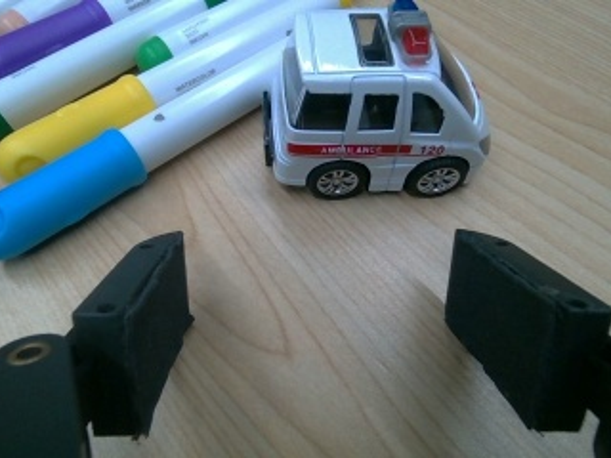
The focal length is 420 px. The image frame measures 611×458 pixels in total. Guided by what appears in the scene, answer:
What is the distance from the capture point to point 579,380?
6.6 centimetres

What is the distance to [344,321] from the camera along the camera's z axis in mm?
105

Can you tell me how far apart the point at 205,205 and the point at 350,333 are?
0.06 m

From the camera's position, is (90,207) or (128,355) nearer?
(128,355)

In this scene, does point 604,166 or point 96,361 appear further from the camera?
point 604,166

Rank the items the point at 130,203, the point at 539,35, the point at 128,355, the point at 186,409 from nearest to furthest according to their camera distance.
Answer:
the point at 128,355, the point at 186,409, the point at 130,203, the point at 539,35

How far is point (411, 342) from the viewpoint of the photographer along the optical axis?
10.3 cm

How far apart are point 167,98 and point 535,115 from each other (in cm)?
12.2

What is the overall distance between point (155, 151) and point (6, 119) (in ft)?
0.17

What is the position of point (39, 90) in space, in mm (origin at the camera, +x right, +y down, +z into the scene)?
(-84, -44, 125)

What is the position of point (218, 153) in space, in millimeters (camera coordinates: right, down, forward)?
(-28, -24, 130)

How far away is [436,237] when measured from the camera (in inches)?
4.68

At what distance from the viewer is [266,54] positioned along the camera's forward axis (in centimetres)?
13.2

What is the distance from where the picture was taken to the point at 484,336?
0.08m

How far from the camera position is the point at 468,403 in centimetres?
9.7

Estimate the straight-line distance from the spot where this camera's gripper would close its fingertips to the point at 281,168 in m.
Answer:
0.03

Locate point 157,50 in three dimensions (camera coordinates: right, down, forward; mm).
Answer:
(-49, -59, 134)

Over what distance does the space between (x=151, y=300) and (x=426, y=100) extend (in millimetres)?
78

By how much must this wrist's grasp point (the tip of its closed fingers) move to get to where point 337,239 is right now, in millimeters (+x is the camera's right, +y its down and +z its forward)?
(6, -6, 4)

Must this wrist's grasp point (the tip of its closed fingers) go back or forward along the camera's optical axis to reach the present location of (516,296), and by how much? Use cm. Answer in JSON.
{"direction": "back", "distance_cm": 4.1}

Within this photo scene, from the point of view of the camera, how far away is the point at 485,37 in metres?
0.17

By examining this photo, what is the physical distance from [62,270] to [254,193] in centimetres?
5.7

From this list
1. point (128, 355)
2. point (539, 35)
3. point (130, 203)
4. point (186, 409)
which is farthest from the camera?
point (539, 35)

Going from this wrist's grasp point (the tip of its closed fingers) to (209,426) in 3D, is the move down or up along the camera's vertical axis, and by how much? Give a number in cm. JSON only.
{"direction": "down", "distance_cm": 3.5}

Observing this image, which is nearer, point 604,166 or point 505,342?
point 505,342

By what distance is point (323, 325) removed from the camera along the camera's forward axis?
104mm
